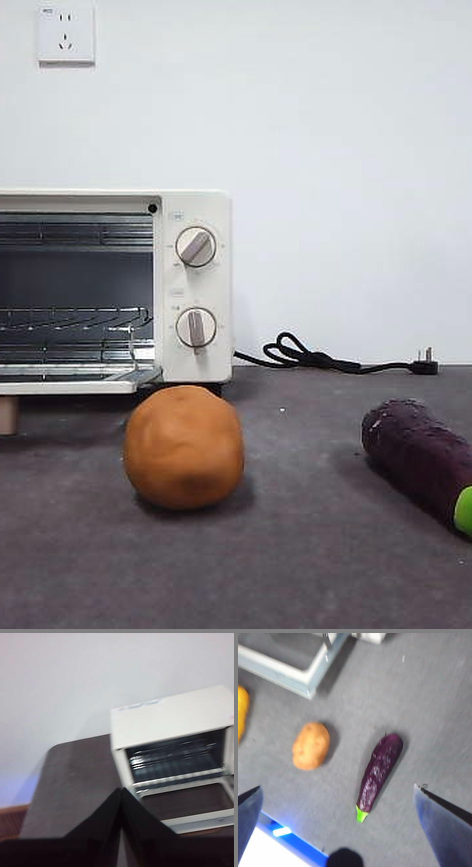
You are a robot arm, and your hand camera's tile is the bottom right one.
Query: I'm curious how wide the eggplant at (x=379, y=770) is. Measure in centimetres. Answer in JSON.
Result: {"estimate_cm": 4.0}
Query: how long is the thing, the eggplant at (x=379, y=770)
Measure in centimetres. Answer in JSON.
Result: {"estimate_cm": 14.4}
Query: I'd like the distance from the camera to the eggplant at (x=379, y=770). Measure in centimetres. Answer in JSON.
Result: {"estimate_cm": 37.4}
